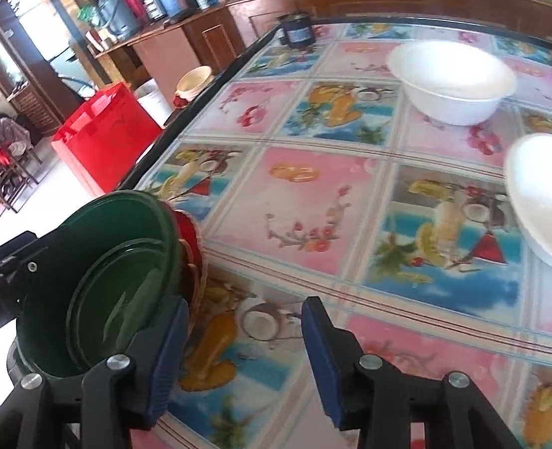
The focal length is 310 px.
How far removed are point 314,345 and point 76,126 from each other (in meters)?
0.867

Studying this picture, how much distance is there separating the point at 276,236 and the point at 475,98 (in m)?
0.294

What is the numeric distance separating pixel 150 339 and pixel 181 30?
4.947ft

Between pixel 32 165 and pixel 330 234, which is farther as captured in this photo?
pixel 32 165

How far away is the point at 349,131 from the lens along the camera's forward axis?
31.6cm

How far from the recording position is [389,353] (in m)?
0.179

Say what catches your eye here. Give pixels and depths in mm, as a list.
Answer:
- table [297,205]: 277 mm

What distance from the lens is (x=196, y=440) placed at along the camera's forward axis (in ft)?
0.557

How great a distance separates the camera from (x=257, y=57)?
0.521 metres

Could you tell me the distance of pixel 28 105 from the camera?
2846 millimetres

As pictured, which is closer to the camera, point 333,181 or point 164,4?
point 333,181

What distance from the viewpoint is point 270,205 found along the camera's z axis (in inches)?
11.21

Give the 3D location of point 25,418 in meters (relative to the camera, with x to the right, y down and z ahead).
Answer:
(-0.058, 0.047, 0.043)

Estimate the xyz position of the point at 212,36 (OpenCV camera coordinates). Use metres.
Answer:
(-0.284, -0.909, 1.260)

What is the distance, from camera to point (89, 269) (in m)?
0.264

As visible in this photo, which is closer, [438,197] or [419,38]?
[438,197]

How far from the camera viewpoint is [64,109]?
282.5cm

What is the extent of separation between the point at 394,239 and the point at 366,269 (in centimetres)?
3.4
